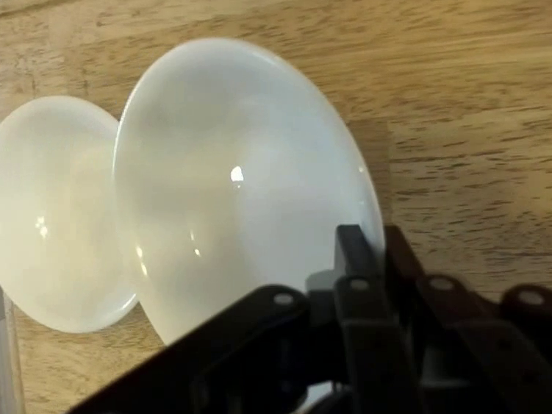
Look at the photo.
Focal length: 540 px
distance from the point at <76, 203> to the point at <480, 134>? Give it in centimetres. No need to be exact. 23
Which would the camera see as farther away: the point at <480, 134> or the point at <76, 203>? point at <76, 203>
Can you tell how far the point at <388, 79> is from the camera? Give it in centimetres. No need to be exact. 26
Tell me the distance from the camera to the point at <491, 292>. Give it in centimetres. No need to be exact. 25
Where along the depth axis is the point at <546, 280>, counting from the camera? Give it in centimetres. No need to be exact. 24
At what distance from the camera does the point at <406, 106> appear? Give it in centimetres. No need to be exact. 26
